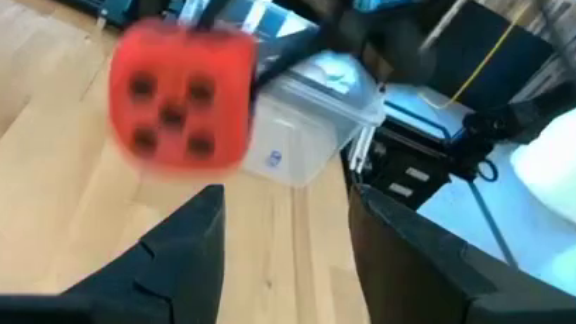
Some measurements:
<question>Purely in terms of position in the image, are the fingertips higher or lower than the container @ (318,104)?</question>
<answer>lower</answer>
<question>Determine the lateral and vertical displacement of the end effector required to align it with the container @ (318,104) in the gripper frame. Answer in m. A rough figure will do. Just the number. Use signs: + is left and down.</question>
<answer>(-0.08, 0.10)</answer>
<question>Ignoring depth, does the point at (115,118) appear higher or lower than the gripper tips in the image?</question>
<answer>higher</answer>
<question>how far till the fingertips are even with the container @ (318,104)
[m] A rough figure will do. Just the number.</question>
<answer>0.41</answer>
